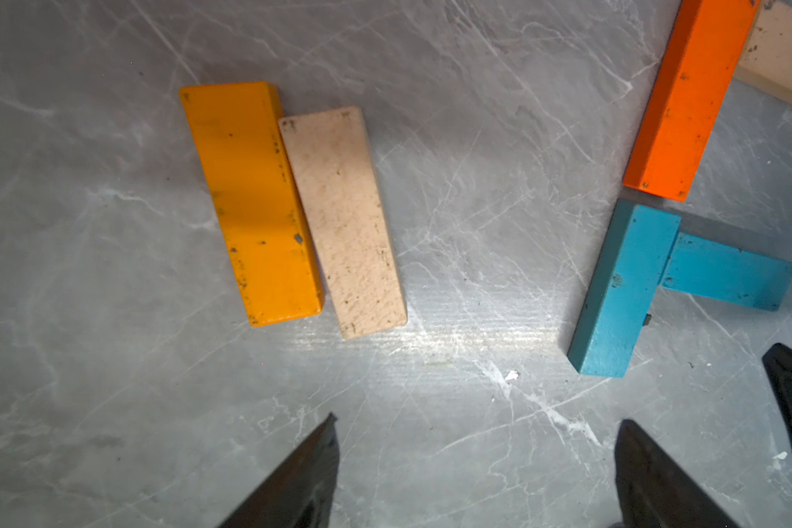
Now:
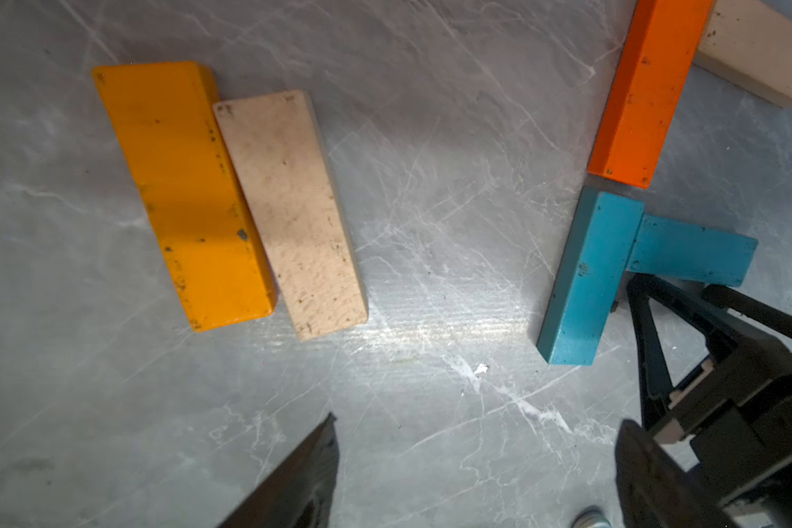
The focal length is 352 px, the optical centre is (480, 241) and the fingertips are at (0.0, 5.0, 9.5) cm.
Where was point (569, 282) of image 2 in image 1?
[603, 293]
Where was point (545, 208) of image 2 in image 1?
[579, 219]
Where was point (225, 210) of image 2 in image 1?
[284, 215]
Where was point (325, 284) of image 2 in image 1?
[369, 287]
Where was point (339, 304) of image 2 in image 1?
[381, 306]
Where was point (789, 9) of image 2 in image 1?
out of view
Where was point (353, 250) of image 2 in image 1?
[396, 255]
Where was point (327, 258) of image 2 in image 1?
[373, 262]
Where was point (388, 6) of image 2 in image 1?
[435, 27]
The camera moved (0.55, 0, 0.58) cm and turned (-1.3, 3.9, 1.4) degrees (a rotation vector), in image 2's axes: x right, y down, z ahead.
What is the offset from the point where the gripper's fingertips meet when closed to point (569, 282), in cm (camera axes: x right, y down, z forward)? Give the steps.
Match in image 1: (603, 293)
Lens distortion: small
With the camera's turn undone = (603, 293) rotated by (1.3, -3.9, -1.4) degrees = (577, 281)
Parallax in x = 577 − 569 = 8 px, too small to triangulate
Depth ≈ 17.9 cm
Right of the camera ≈ 4.6 cm
Down from the camera ≈ 1.9 cm
Offset = (right, down, depth) − fingertips = (4.6, 1.9, 17.9) − (0.0, 5.0, 9.5) = (4.6, -3.1, 8.4) cm
Between the fingers? no
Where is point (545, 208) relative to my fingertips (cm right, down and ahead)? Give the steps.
Match in image 1: (579, 219)
Lens distortion: small
With the camera's turn undone = (579, 219) rotated by (1.3, -3.9, -1.4) degrees = (553, 209)
Parallax in x = 553 − 545 = 8 px, too small to triangulate
Depth ≈ 17.8 cm
Right of the camera = (x − centre x) × depth / focal length = (545 − 480) × 17.8 / 352 = 3.3 cm
Down from the camera = (y − centre y) × depth / focal length = (208 − 241) × 17.8 / 352 = -1.7 cm
Offset = (right, down, depth) − fingertips = (3.3, -1.7, 17.8) − (0.0, 5.0, 9.5) = (3.3, -6.7, 8.3) cm
Between the fingers? no
